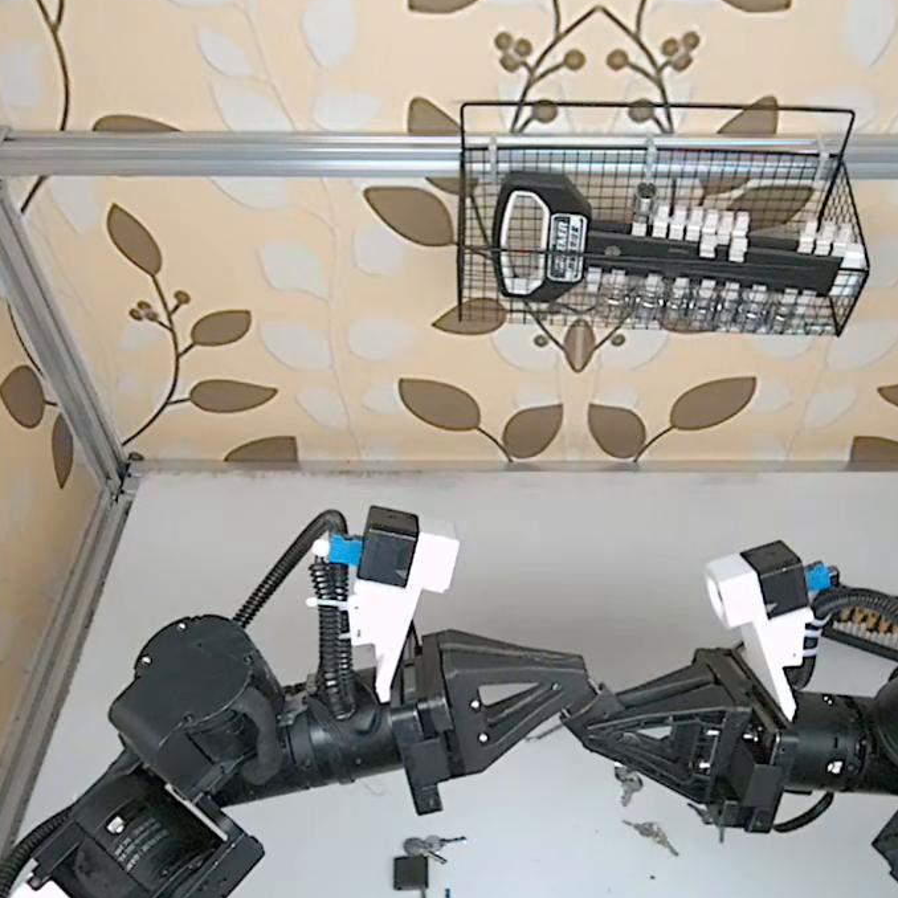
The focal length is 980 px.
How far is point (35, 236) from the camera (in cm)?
102.8
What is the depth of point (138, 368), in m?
1.16
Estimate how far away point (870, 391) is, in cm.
117.8
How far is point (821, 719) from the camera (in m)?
0.54
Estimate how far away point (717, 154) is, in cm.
91.8
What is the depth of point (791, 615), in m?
0.52
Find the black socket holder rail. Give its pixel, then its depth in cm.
(547, 245), 86.0 cm
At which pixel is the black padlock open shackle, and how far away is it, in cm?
(408, 872), 89.7 cm
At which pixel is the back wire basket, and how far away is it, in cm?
(631, 215), 82.9 cm
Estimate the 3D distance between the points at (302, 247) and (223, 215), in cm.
8.4
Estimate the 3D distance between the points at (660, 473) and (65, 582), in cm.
74.7
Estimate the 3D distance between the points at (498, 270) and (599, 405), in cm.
34.4
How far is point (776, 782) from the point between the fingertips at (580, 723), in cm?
10.7
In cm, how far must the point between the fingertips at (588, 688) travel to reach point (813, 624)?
12.8
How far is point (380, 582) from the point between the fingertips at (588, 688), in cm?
13.4
